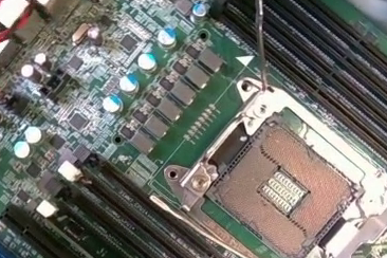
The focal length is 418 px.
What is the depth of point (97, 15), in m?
0.206
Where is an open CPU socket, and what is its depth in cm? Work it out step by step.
Location: (284, 181)
Endpoints: (220, 135), (355, 250)
Span in pixels = sqrt((355 - 220)^2 + (250 - 135)^2) = 177 px
Real span: about 8.4 cm
Depth = focal length * real span / span in pixels = 418 * 8.4 / 177 = 19.8 cm
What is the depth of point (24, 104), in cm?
20.7
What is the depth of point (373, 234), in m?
0.192
